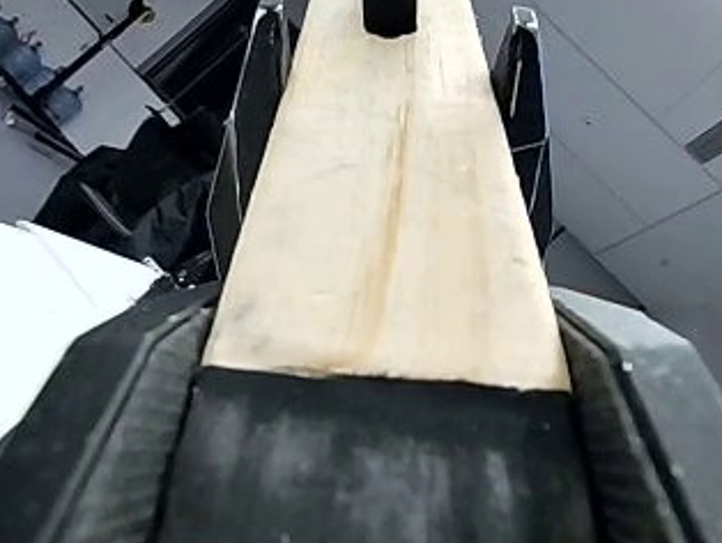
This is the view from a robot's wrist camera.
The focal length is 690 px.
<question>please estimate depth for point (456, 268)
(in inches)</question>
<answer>3.5</answer>
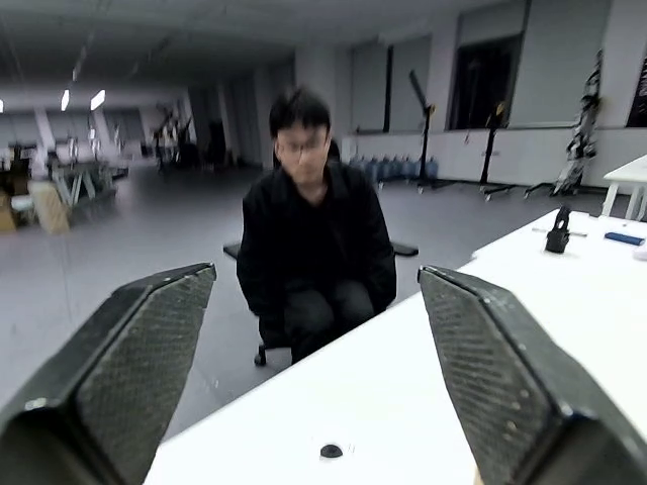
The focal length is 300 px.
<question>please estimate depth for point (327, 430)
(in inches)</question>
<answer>15.5</answer>
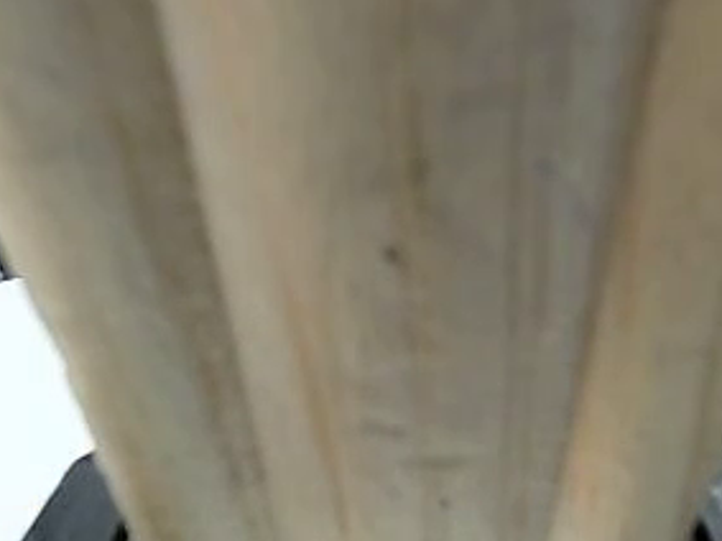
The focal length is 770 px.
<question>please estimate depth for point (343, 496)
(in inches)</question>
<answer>2.2</answer>
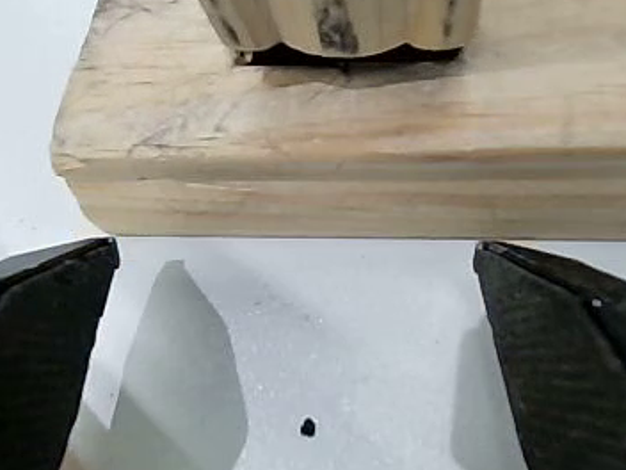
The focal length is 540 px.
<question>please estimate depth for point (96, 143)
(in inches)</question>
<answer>3.7</answer>
